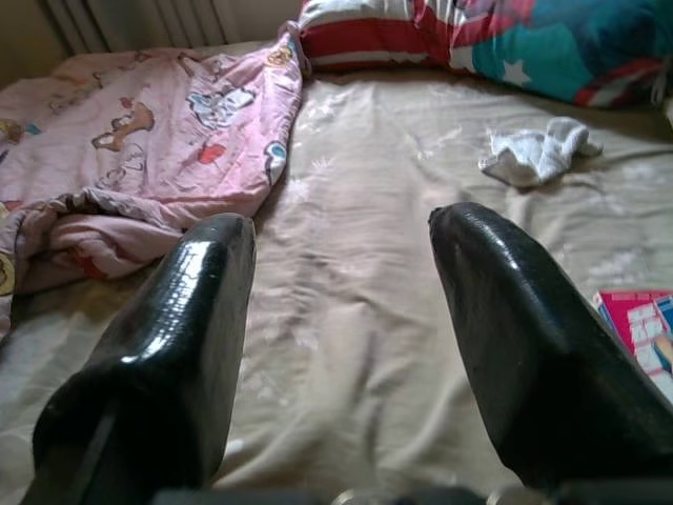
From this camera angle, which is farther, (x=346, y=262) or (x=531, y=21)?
(x=531, y=21)

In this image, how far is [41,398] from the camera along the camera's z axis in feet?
1.456

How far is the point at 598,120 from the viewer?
26.92 inches

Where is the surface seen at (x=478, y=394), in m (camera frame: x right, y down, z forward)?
(0.027, 0.028, 0.078)

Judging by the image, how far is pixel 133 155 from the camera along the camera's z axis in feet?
2.525

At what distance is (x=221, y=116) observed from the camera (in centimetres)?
90.6

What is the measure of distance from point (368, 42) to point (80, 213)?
70.0 centimetres

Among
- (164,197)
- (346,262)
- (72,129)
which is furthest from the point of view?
(72,129)

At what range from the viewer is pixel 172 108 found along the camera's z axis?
94.3 cm

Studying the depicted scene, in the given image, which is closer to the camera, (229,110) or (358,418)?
(358,418)

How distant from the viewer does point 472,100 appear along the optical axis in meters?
0.807

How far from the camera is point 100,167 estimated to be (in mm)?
807

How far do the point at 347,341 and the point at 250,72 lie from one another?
836mm

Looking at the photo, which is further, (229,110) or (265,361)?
(229,110)

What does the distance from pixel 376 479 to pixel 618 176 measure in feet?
1.762

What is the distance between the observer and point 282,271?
1.768 ft

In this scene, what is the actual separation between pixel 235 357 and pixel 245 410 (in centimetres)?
36.0

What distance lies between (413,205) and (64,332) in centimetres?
48.2

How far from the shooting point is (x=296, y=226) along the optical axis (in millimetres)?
604

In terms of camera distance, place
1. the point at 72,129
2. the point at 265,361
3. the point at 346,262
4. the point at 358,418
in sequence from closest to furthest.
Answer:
the point at 358,418 < the point at 265,361 < the point at 346,262 < the point at 72,129

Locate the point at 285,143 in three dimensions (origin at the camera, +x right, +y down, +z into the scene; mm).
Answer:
(-87, -186, 747)

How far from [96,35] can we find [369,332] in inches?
58.04

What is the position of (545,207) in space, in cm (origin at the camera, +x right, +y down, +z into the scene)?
(28.9, -5.5, 56.8)
